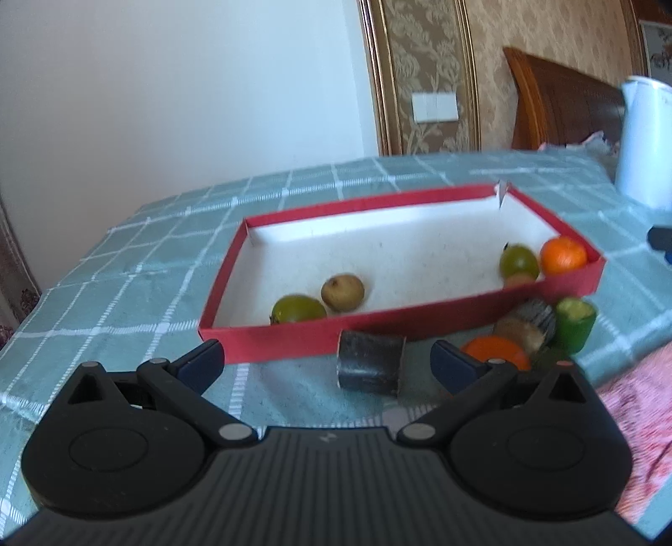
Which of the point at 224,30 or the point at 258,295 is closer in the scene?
the point at 258,295

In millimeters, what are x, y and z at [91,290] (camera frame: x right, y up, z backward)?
(-306, -31, -323)

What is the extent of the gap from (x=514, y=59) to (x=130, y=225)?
4.433 feet

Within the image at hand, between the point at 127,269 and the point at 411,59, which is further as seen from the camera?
the point at 411,59

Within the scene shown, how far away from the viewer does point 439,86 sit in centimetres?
81.7

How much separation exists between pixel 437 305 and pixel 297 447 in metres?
0.14

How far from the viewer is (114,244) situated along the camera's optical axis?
0.46 m

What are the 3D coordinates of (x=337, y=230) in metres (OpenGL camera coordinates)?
(0.012, 0.039, -0.348)

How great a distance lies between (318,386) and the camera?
0.584 feet

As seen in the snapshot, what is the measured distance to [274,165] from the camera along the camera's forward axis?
0.86 meters

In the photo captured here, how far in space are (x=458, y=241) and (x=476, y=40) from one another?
1.04 meters

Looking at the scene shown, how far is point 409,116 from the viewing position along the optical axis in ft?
2.73

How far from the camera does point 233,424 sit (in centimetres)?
6.3

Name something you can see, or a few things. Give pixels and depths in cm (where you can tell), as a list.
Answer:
- green checked cloth (126, 277): 33.5 cm
- pink cloth (639, 403)
- brown fruit (342, 292): 21.7 cm
- green fruit (298, 309): 19.4 cm
- shallow red tray (235, 252): 29.2 cm
- dark cylinder (370, 368): 15.2 cm

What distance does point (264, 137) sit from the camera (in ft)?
2.68

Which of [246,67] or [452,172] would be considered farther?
[246,67]

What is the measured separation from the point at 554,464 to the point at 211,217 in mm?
507

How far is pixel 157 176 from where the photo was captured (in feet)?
2.50
